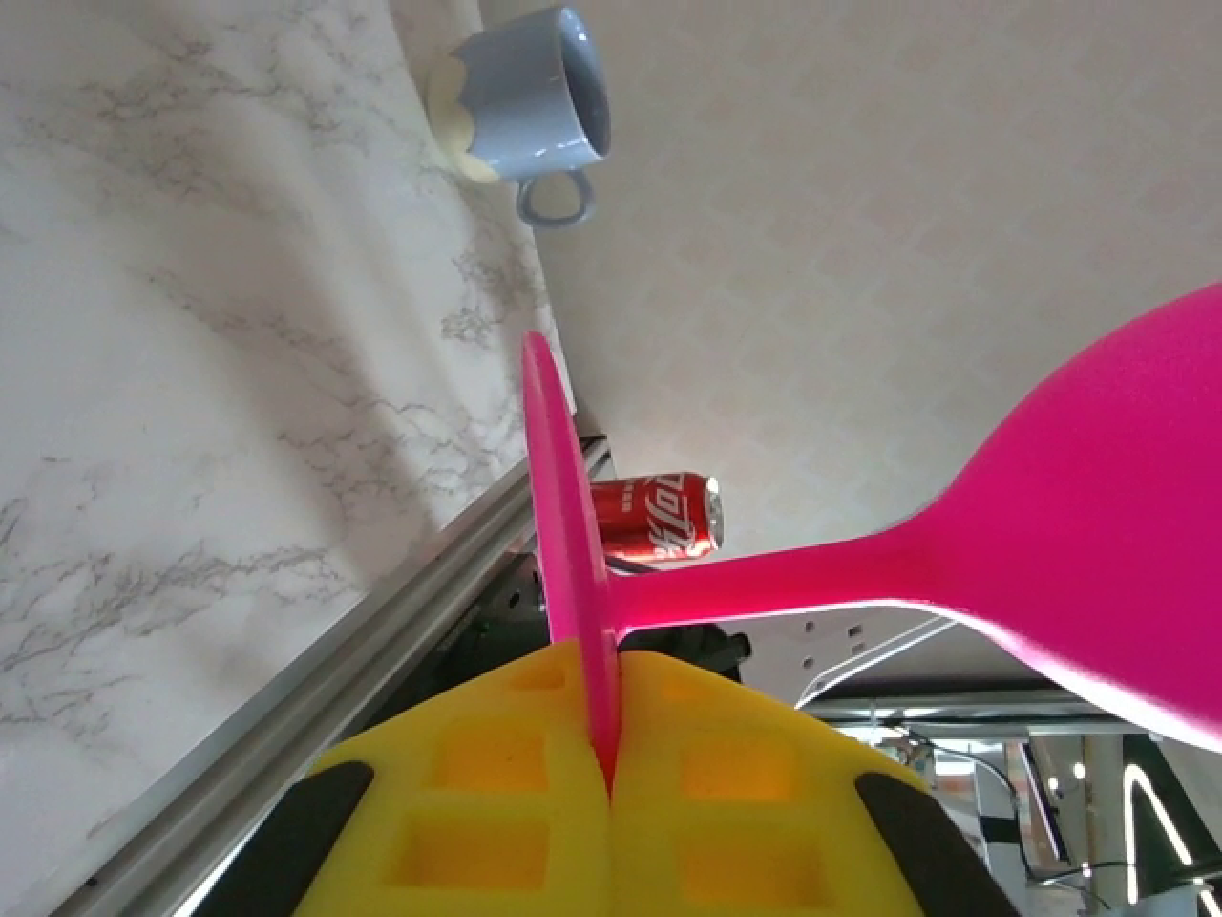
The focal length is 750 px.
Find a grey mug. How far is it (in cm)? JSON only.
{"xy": [516, 104], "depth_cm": 43.2}
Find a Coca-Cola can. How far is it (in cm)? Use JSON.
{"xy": [663, 516], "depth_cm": 53.2}
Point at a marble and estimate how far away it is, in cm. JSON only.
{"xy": [264, 314], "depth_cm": 30.9}
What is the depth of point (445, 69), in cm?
44.8
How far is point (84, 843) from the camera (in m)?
0.216
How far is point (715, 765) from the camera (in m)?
0.071
